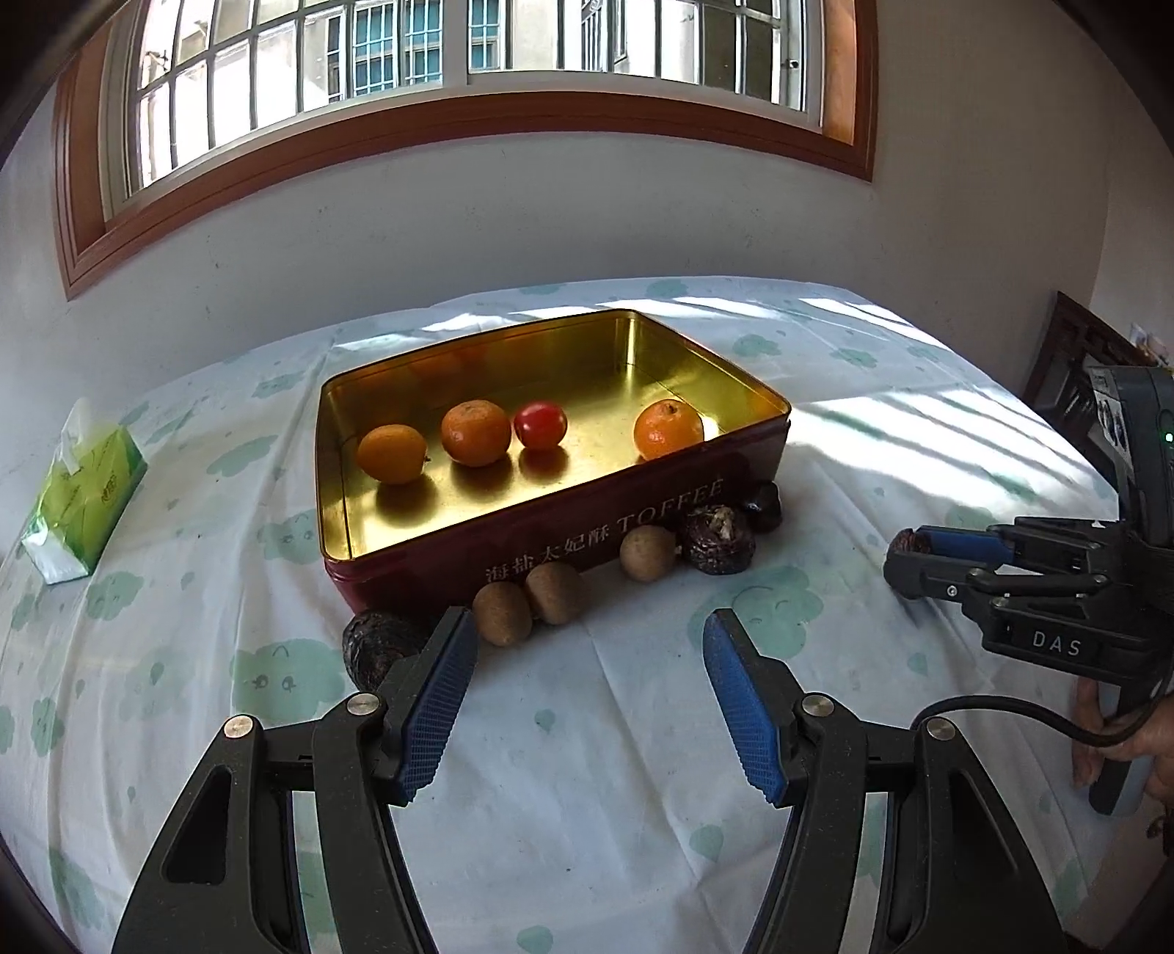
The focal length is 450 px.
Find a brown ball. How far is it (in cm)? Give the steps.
Pixel: (503, 617)
Opposite edges: (493, 582), (512, 645)
Size in the image = sqrt((512 - 493)^2 + (645 - 582)^2) = 66 px
Physical size: about 2.5 cm
Distance from the camera = focal length * physical size / size in the image = 450 * 2.5 / 66 = 17.0 cm
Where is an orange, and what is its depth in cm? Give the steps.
Pixel: (666, 425)
Opposite edges: (633, 438), (698, 415)
Size in the image = sqrt((698 - 633)^2 + (438 - 415)^2) = 69 px
Physical size: about 3.9 cm
Distance from the camera = focal length * physical size / size in the image = 450 * 3.9 / 69 = 25.4 cm
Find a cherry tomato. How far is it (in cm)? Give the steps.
Pixel: (540, 425)
Opposite edges: (513, 425), (566, 425)
Size in the image = 566 - 513 = 53 px
Physical size: about 3.1 cm
Distance from the camera = focal length * physical size / size in the image = 450 * 3.1 / 53 = 26.3 cm
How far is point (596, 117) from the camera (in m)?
0.476
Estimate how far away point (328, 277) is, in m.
0.525
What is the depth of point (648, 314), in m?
0.461
